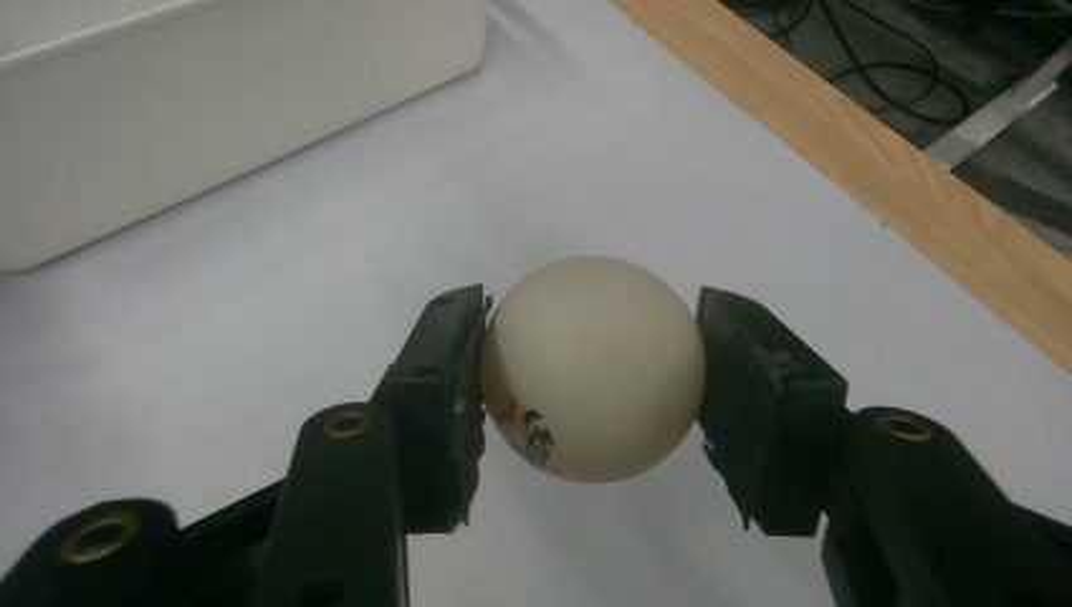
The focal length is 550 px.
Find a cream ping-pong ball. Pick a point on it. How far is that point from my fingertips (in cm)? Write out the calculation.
Where the fingertips would meet: pixel (578, 334), depth: about 11.2 cm
Cream ping-pong ball: pixel (595, 373), depth: about 8.2 cm
Ahead = object depth - fingertip depth = 8.2 - 11.2 = -3.0 cm
Right of the fingertips: about 0.0 cm
Down from the fingertips: about 0.4 cm
Total distance = sqrt(ahead^2 + right^2 + down^2) = sqrt((-3.0)^2 + 0.0^2 + 0.4^2) = 3.0 cm
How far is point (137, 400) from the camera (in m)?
0.224
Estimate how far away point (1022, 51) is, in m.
1.435
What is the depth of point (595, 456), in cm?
8.4
